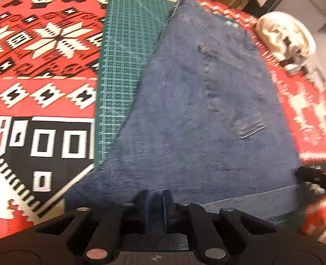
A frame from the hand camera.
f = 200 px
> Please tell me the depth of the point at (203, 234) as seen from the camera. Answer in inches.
Approx. 2.7 inches
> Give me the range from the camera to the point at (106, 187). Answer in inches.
Approx. 6.5 inches
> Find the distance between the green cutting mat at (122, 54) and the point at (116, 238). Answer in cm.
Approx. 23.5 centimetres
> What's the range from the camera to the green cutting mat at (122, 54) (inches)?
Approx. 9.8 inches
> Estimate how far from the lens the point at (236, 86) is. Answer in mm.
Approx. 266 millimetres
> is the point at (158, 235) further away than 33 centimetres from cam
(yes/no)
No
